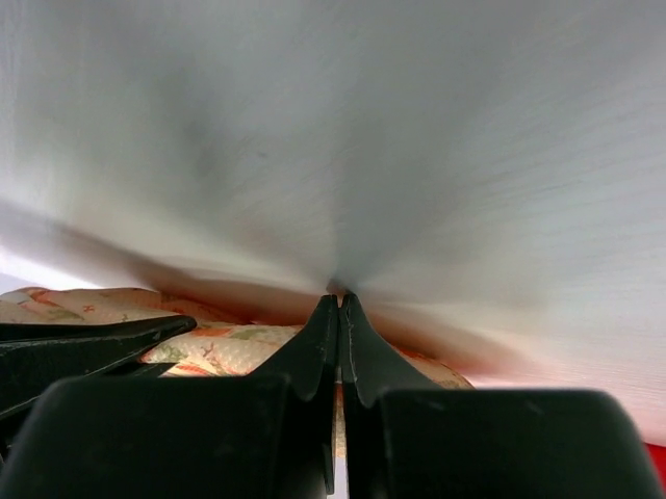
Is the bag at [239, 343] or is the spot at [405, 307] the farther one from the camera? bag at [239, 343]
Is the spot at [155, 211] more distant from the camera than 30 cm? No.
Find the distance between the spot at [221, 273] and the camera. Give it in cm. 16.5
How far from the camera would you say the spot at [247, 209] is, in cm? 9.8
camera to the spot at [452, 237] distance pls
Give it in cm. 8.2
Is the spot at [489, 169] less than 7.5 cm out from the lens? Yes.
